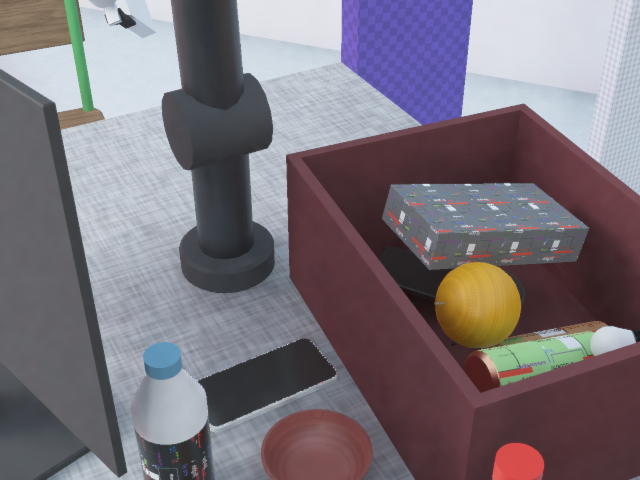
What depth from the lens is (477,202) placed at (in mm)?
915

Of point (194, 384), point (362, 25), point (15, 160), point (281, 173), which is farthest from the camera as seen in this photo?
point (362, 25)

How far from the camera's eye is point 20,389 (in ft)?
3.051

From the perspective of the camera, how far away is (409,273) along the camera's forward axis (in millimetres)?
1026

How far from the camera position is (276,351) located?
0.976 m

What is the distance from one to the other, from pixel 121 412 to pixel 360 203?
1.156 feet

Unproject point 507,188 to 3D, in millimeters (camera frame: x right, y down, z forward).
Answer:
(197, -54, 963)

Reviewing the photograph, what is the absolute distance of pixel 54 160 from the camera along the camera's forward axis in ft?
1.722

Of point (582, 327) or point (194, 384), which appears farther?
point (582, 327)

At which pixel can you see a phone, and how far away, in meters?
(265, 383), 0.938 meters

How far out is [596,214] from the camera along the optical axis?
0.978m

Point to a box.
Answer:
(482, 224)

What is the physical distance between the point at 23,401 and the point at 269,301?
0.951 ft

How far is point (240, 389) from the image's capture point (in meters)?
0.931

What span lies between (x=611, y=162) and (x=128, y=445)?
6.560ft

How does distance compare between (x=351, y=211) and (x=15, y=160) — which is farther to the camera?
(x=351, y=211)

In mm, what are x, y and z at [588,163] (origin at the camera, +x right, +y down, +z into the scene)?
(285, -81, 972)

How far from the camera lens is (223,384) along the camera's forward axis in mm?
937

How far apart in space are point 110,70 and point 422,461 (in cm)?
306.6
